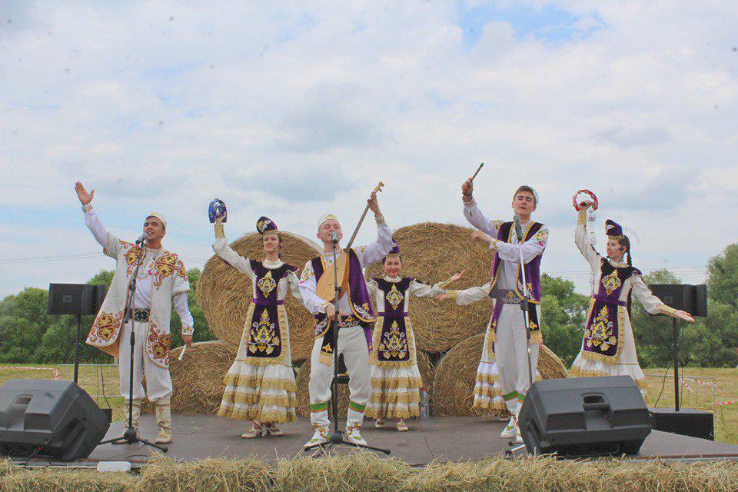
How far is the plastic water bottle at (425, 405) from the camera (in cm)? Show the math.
Edges: (424, 387), (425, 419)
True size ≈ 31.0 cm
Apparent size = sqrt((425 - 424)^2 + (419 - 387)^2) = 32 px
Focal length ≈ 630 px
Depth = focal length * true size / apparent size = 630 * 31.0 / 32 = 610.3 cm
